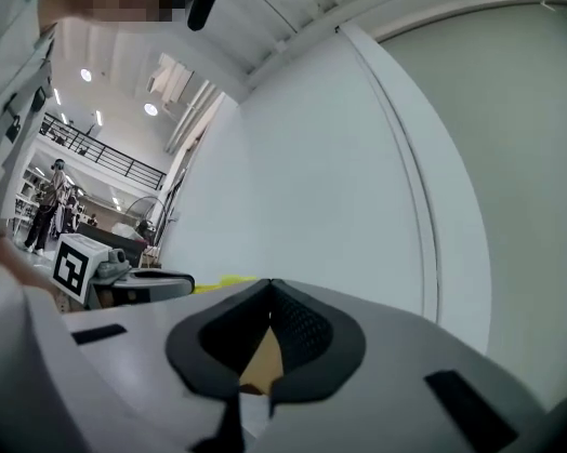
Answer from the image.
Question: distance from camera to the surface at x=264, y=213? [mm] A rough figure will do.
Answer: 619mm

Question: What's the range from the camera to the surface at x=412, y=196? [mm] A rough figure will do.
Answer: 307mm

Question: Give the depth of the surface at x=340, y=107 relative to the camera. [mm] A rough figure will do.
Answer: 508mm

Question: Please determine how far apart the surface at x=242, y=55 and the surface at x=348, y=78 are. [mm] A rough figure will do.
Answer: 1340mm

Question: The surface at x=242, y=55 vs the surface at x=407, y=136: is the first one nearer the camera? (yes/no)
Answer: no

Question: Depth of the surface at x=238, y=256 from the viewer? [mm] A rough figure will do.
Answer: 647mm

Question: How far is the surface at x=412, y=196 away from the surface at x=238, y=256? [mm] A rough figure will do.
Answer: 604mm

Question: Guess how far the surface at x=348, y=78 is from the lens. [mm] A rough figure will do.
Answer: 514mm

